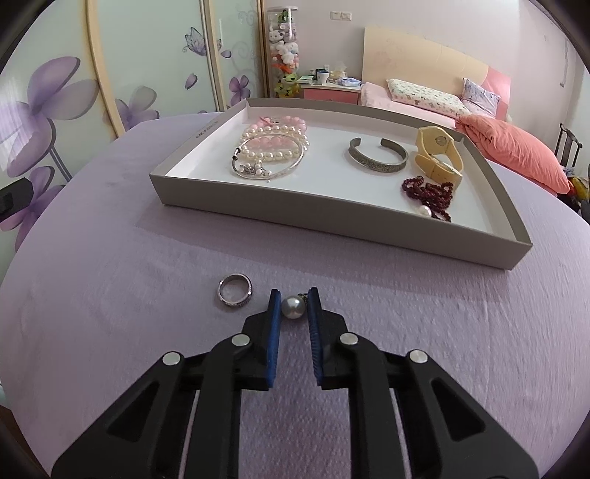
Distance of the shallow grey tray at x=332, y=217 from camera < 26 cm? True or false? True
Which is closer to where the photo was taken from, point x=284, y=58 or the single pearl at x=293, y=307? The single pearl at x=293, y=307
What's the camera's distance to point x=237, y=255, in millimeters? 151 mm
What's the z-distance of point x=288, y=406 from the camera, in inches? 3.6 in
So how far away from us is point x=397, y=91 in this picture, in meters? 1.255 m
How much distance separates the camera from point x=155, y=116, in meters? 0.800 m
